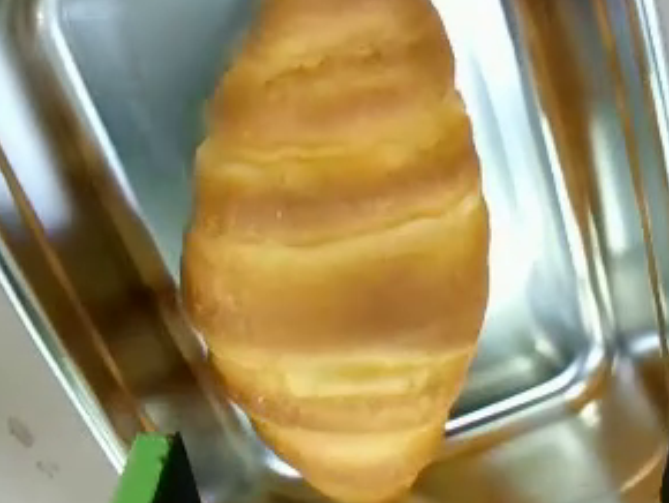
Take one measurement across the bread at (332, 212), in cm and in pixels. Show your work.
Physical size ≈ 6.1 cm
Edge pixels: (194, 193), (489, 234)
Size in the image = √((489 - 194)² + (234 - 193)²) = 298 px
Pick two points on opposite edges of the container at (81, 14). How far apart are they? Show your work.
Physical size ≈ 12.9 cm
Edge pixels: (26, 322), (668, 89)
Size in the image = √((668 - 26)² + (322 - 89)²) = 683 px
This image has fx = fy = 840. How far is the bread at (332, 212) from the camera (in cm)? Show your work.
Depth = focal length · physical size / size in the image = 840 · 6.1 / 298 = 17.2 cm
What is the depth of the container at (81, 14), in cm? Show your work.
Depth = focal length · physical size / size in the image = 840 · 12.9 / 683 = 15.9 cm
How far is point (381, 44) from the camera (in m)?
0.158
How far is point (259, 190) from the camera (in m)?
0.164
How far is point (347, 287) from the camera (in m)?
0.165
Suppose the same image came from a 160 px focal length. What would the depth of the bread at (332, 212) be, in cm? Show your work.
Depth = focal length · physical size / size in the image = 160 · 6.1 / 298 = 3.3 cm
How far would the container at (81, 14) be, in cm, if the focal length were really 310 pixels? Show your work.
Depth = focal length · physical size / size in the image = 310 · 12.9 / 683 = 5.9 cm
